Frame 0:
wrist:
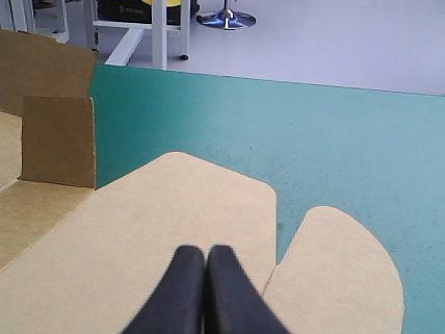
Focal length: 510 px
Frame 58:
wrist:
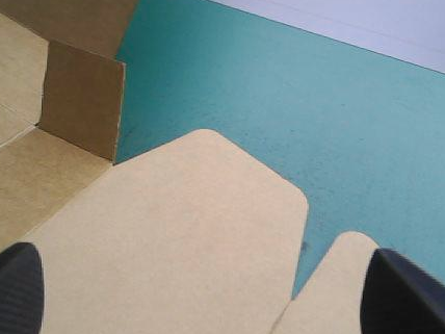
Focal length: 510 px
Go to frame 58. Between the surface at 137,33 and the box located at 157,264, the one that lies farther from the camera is the surface at 137,33.
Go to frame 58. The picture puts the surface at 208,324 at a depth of 371 mm.
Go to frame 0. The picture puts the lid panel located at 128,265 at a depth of 413 mm.
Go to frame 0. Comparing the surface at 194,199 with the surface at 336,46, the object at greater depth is the surface at 336,46.
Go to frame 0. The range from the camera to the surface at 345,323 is 383 mm.
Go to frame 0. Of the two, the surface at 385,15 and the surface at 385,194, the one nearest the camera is the surface at 385,194.
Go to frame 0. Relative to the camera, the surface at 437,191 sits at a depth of 546 mm.
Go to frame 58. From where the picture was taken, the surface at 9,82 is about 502 mm away.
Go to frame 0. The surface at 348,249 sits 454 mm from the camera.
